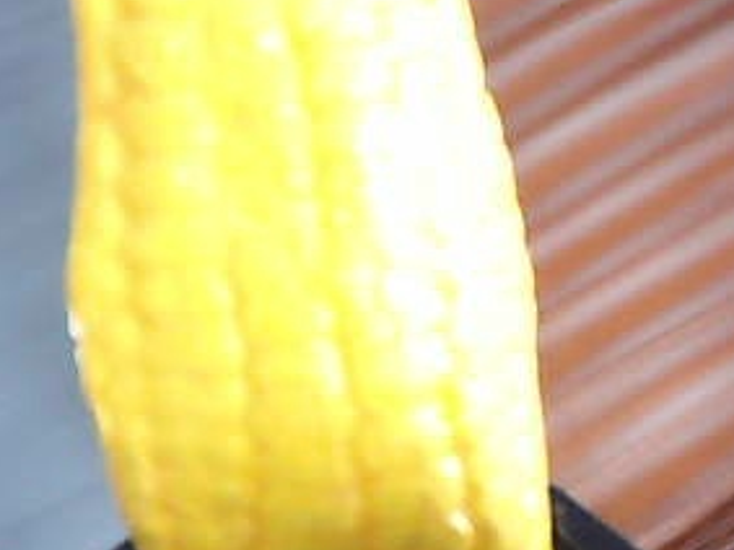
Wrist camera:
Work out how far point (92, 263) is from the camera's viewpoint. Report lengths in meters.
Approximately 0.097 meters
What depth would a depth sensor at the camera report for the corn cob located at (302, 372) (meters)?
Approximately 0.093 meters
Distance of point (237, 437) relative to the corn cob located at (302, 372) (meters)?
Approximately 0.007 meters
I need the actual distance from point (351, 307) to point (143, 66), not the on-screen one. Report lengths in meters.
Approximately 0.025 meters
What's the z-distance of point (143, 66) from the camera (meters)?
Approximately 0.094 meters
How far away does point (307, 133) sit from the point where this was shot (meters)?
Approximately 0.093 meters
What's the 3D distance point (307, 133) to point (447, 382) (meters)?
Approximately 0.023 meters
